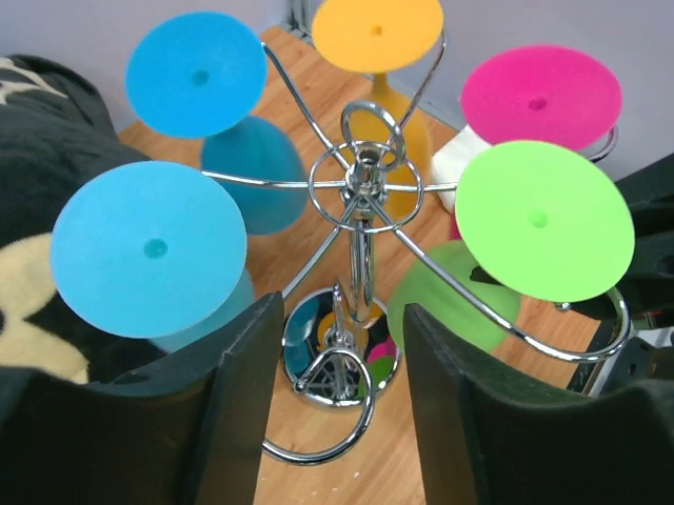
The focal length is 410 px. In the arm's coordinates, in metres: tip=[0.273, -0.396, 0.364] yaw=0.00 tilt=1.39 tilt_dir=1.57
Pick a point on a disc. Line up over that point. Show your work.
Disc: pixel (197, 68)
Spot straight below the gripper: (335, 428)
Error right in the picture ≈ -0.080 m
Error up in the picture ≈ 0.134 m
Picture right, in the arm's axes = (cos(yaw), sin(yaw)) = (cos(0.00), sin(0.00)) = (1.000, 0.000)
Picture up, in the arm's axes = (-sin(yaw), cos(yaw)) = (0.000, 1.000)
Move = error right × picture right + error up × picture up = -0.080 × (1.000, 0.000) + 0.134 × (0.000, 1.000) = (-0.080, 0.134) m
Goal = tip + move = (0.273, -0.396) + (-0.080, 0.134) = (0.193, -0.262) m
Distance to move = √((-0.080)² + 0.134²) = 0.156 m
Lined up to begin with (within 0.02 m)? 0.156 ≥ 0.02, so no
